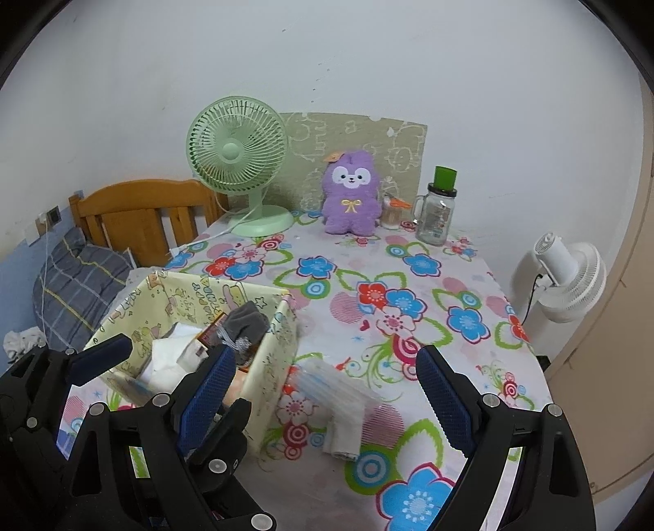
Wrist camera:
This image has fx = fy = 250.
**Question:** how about the folded white cloth at (344, 438), is it farther than 10 cm from the camera
(yes/no)
**Answer:** yes

**Question:** What's the depth of the spot at (511, 210) in this frame, in centimeters?
**Answer:** Roughly 62.2 cm.

**Question:** Kindly provide the distance between the folded white cloth at (344, 438) and the spot at (319, 429). (in centimeters)
**Answer:** Around 3.2 cm.

**Question:** Does the camera see the spot at (219, 429) from a shorter distance than the spot at (319, 429)? (yes/no)
**Answer:** yes

**Question:** I need to know which is nearer the camera, the spot at (335, 412) or the spot at (348, 73).
**Answer:** The spot at (335, 412) is closest.

**Question:** Give the depth of the spot at (351, 368) relative to the camera. (in centimeters)
**Answer:** Somewhere near 29.1 cm.

